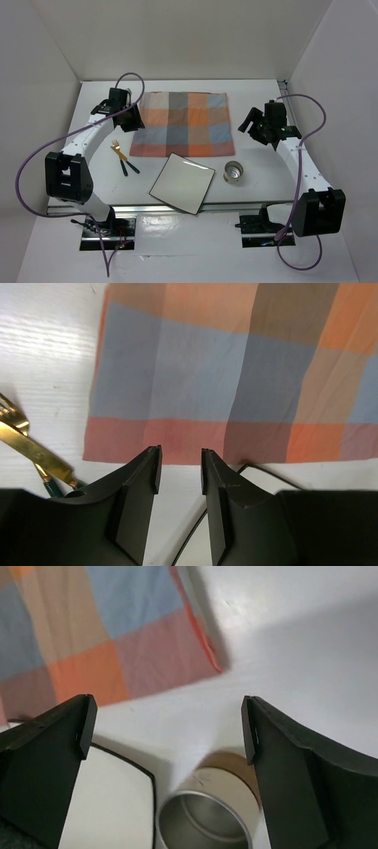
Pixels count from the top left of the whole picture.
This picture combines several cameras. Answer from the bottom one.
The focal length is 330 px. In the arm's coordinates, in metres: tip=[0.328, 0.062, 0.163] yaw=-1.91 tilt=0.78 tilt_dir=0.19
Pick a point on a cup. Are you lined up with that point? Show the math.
Cup: at (209, 821)
Where the gripper would land if lowered vertically: (252, 650)
Gap right in the image ≈ -0.021 m
Gap up in the image ≈ -0.152 m
Image right, in the arm's axes = (cos(yaw), sin(yaw)) = (cos(-1.91), sin(-1.91)) = (-0.333, -0.943)
Image up, in the arm's axes = (-sin(yaw), cos(yaw)) = (0.943, -0.333)
Move = gap right × image right + gap up × image up = -0.021 × (-0.333, -0.943) + (-0.152) × (0.943, -0.333) = (-0.136, 0.070) m
Target = tip + move = (0.328, 0.062) + (-0.136, 0.070) = (0.192, 0.132) m
Distance to move = √((-0.136)² + 0.070²) = 0.153 m
Lined up (within 0.02 m)? 0.153 ≥ 0.02, so no
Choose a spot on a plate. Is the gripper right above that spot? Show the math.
Plate: at (114, 805)
Where the gripper would land if lowered vertically: (252, 650)
Gap right in the image ≈ -0.156 m
Gap up in the image ≈ -0.204 m
Image right, in the arm's axes = (cos(yaw), sin(yaw)) = (cos(-1.91), sin(-1.91)) = (-0.333, -0.943)
Image up, in the arm's axes = (-sin(yaw), cos(yaw)) = (0.943, -0.333)
Move = gap right × image right + gap up × image up = -0.156 × (-0.333, -0.943) + (-0.204) × (0.943, -0.333) = (-0.140, 0.215) m
Target = tip + move = (0.328, 0.062) + (-0.140, 0.215) = (0.188, 0.277) m
Distance to move = √((-0.140)² + 0.215²) = 0.257 m
Lined up (within 0.02 m)? 0.257 ≥ 0.02, so no
